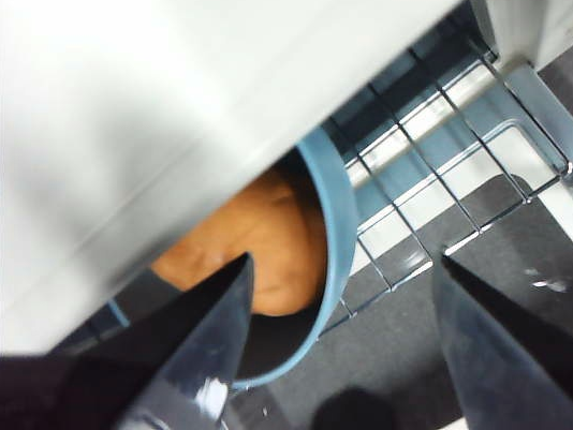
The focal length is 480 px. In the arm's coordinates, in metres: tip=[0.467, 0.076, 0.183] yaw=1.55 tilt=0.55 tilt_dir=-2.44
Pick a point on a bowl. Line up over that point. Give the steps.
Bowl: pixel (337, 227)
Where the gripper would land: (444, 228)
Error right in the image ≈ -0.010 m
Error up in the image ≈ 0.009 m
Image right, in the arm's axes = (cos(yaw), sin(yaw)) = (cos(1.55), sin(1.55)) = (0.021, 1.000)
Image up, in the arm's axes = (-sin(yaw), cos(yaw)) = (-1.000, 0.021)
Move = error right · image right + error up · image up = -0.010 · (0.021, 1.000) + 0.009 · (-1.000, 0.021) = (-0.009, -0.010) m
Target = tip + move = (0.467, 0.076) + (-0.009, -0.010) = (0.458, 0.066) m
Length of the move = √((-0.009)² + (-0.010)²) = 0.013 m
Lined up before moving (within 0.02 m)? 0.013 < 0.02, so yes
